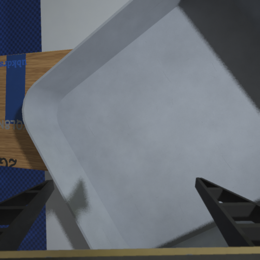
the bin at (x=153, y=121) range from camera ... 22.7 cm
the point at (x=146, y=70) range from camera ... 22.9 cm
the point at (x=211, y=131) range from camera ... 21.0 cm
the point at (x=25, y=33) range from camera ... 133.7 cm
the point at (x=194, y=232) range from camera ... 21.5 cm
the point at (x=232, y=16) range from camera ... 20.3 cm
